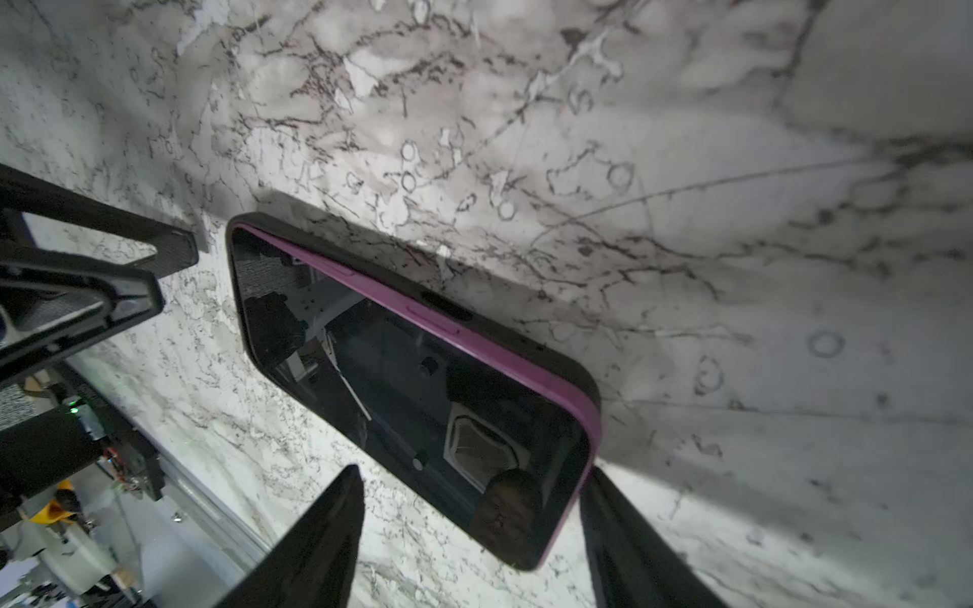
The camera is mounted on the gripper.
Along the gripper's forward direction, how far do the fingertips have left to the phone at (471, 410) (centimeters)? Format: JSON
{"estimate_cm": 1.5}
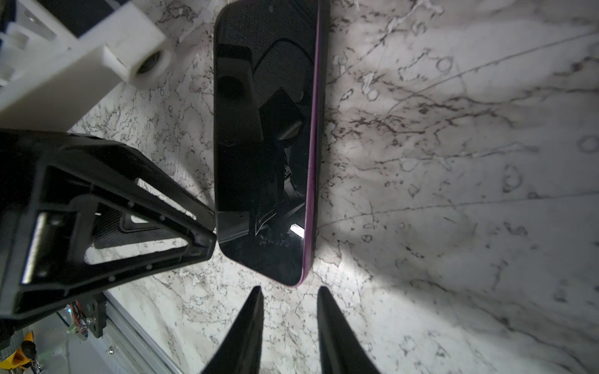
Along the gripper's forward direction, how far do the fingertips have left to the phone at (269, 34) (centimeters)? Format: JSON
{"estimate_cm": 7.1}
